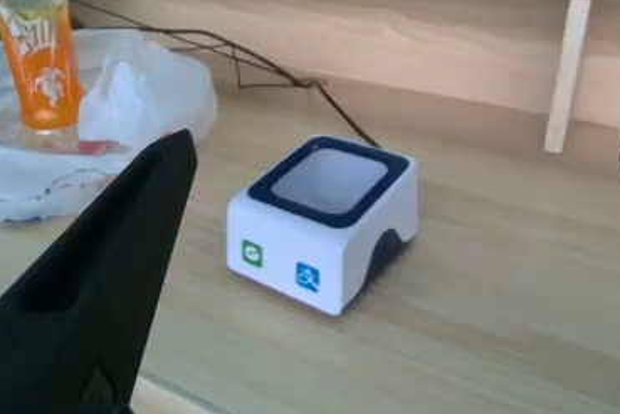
Does the scanner fit in 6.1 centimetres of space side to side?
No
What's the as-the-crow-flies distance from the bagged orange bottle to the scanner? A rough figure will do.
39 centimetres
Which object has the greater depth, the bagged orange bottle or the scanner?
The bagged orange bottle
